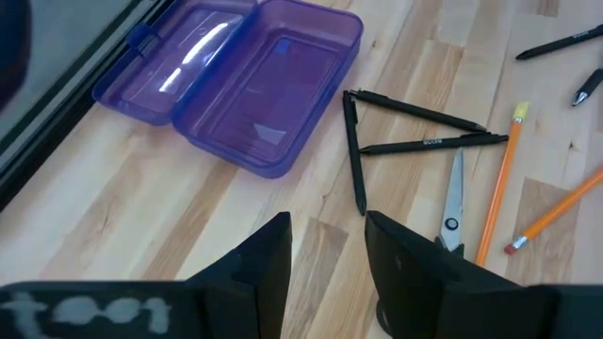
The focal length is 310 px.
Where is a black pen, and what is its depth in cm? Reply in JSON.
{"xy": [365, 95], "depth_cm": 33.8}
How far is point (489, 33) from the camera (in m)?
0.36
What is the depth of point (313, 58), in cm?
37.4
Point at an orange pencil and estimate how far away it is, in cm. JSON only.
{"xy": [537, 229], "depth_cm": 26.0}
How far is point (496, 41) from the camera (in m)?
0.36
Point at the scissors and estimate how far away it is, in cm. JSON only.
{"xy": [450, 229], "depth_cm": 26.8}
